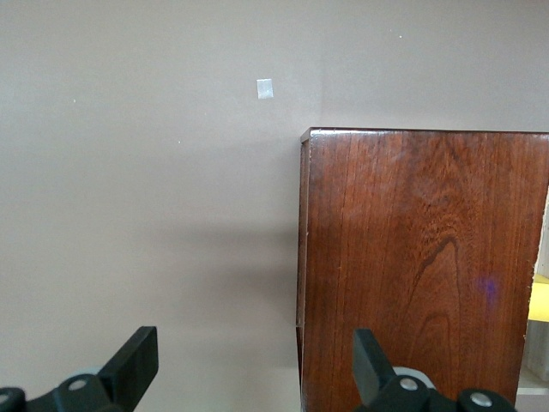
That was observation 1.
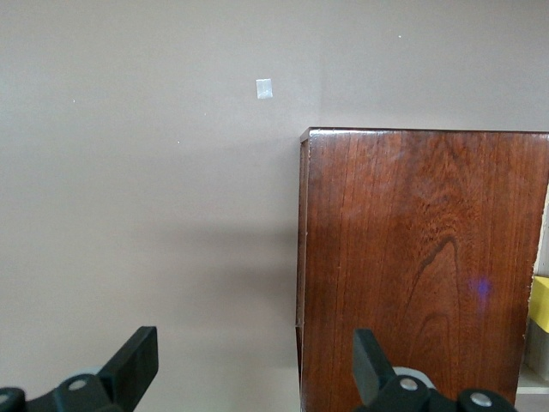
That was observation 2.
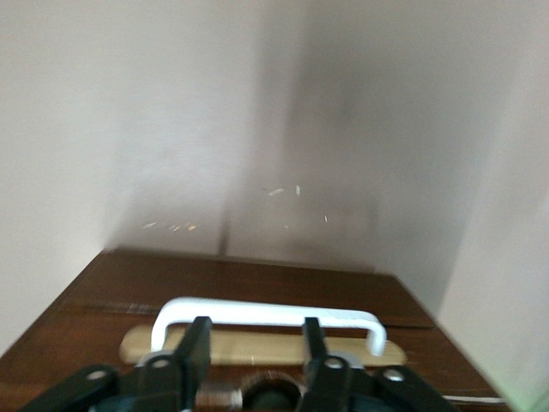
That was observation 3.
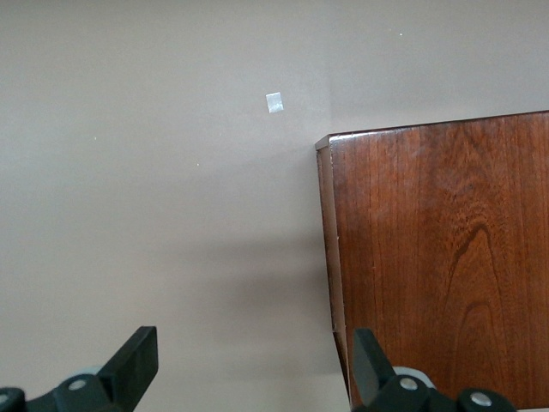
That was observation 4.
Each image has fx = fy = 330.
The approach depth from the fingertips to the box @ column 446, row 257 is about 8.0 inches.
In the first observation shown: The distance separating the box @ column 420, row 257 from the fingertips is 10.3 inches.
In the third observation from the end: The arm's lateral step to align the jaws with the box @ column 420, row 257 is 6.6 inches to the right.
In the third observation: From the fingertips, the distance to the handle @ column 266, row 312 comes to 2.5 inches.
